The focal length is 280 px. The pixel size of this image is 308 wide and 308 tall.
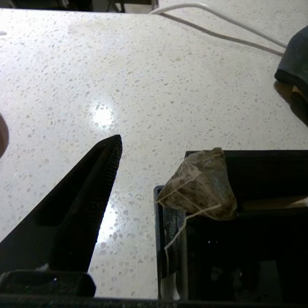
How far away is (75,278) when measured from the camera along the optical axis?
64 millimetres

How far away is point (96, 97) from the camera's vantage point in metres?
0.30

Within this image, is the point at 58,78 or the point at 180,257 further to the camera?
the point at 58,78

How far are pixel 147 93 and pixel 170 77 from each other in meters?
0.03

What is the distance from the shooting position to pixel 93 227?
95 mm

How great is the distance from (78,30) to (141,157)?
18.2 centimetres

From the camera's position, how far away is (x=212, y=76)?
1.006ft

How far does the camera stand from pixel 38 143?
274 millimetres

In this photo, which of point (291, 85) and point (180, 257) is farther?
point (291, 85)

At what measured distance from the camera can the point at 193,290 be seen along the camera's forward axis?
0.483 feet

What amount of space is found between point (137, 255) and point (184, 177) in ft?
0.38

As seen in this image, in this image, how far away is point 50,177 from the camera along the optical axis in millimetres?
259

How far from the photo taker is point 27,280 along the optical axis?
0.213ft

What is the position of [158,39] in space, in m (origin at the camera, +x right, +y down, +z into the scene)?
(0.006, -0.138, 0.334)

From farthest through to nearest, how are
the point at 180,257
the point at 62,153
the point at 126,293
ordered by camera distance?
1. the point at 62,153
2. the point at 126,293
3. the point at 180,257

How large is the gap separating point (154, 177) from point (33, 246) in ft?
0.60

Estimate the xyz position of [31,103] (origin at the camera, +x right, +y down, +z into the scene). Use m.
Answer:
(-0.118, -0.050, 0.295)
